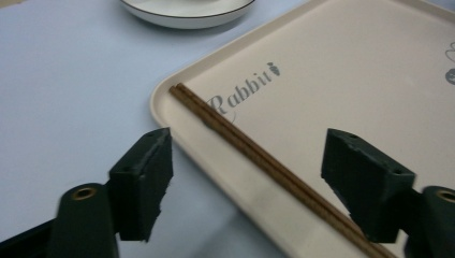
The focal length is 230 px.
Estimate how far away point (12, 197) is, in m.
0.151
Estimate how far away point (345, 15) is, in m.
0.301
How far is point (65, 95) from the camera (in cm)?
20.4
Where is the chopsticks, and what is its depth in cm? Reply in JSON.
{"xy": [258, 156], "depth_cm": 17.2}
